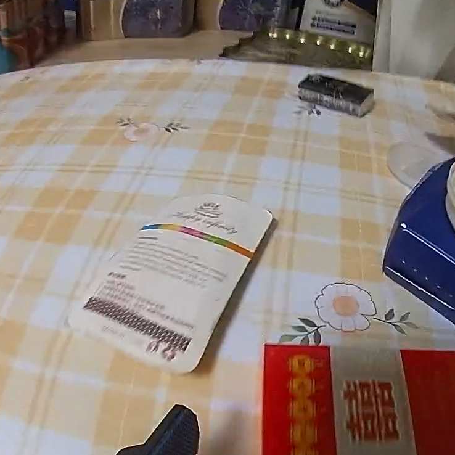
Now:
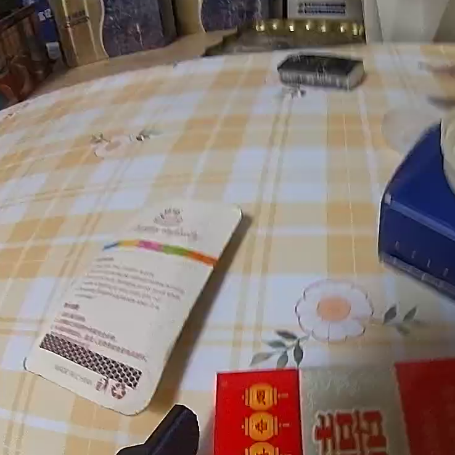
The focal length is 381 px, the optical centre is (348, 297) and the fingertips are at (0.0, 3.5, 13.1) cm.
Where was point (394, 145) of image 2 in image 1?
[397, 174]
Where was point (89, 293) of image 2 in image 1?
[135, 266]
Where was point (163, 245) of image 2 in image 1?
[204, 234]
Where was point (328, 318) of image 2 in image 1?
[341, 312]
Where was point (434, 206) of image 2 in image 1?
[436, 234]
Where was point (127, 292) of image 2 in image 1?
[173, 270]
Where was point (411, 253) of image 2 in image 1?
[412, 269]
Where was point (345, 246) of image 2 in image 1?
[354, 256]
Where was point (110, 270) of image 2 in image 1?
[154, 249]
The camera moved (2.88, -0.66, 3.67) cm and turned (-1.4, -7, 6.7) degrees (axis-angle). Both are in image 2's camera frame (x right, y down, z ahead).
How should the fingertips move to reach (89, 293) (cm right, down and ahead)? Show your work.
Match in image 1: (135, 266)
Lens distortion: too large to triangulate
Depth by eye ≈ 13.7 cm
Right of the camera ≈ -11.2 cm
Down from the camera ≈ -0.2 cm
From the fingertips = (right, down, depth) - fingertips = (-11.2, -0.2, 13.7) - (0.0, 3.5, 13.1) = (-11.2, -3.7, 0.6) cm
Between the fingers? no
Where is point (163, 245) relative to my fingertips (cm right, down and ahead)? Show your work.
Match in image 1: (204, 234)
Lens distortion: too large to triangulate
Depth by eye ≈ 15.6 cm
Right of the camera ≈ -8.3 cm
Down from the camera ≈ -2.3 cm
From the fingertips = (right, down, depth) - fingertips = (-8.3, -2.3, 15.6) - (0.0, 3.5, 13.1) = (-8.3, -5.8, 2.5) cm
Between the fingers? no
